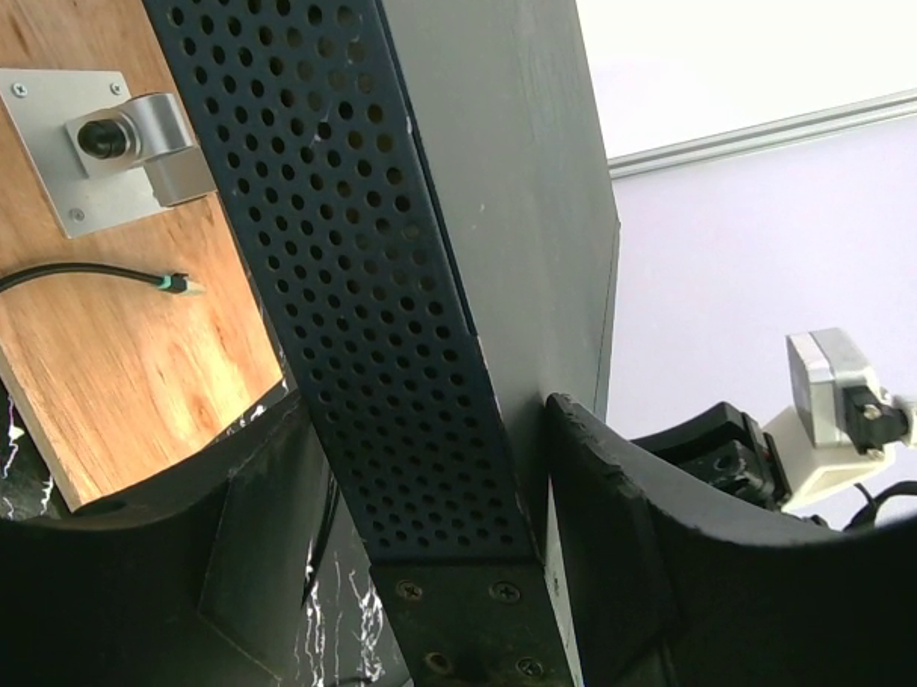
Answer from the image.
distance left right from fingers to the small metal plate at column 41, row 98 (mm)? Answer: 246 left
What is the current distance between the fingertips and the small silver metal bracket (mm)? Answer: 345
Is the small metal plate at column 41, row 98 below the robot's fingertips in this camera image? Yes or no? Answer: No
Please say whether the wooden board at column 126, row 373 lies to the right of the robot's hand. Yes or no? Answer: No
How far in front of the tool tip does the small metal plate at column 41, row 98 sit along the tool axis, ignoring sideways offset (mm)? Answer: 254
